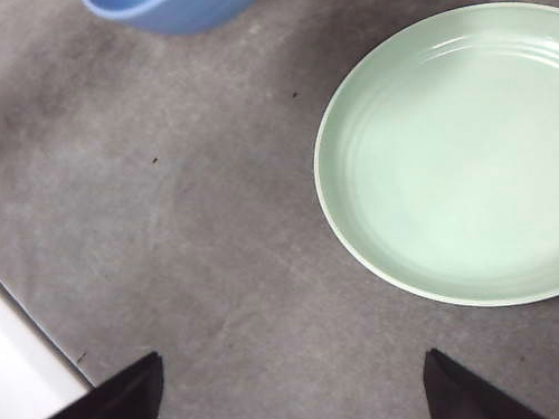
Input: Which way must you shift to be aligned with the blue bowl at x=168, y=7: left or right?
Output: Left.
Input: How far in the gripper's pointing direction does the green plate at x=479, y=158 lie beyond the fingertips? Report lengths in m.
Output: 0.213 m.
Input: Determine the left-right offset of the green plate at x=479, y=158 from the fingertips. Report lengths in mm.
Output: Right 117 mm.
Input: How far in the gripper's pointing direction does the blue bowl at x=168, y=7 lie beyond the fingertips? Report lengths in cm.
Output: 16.7 cm.
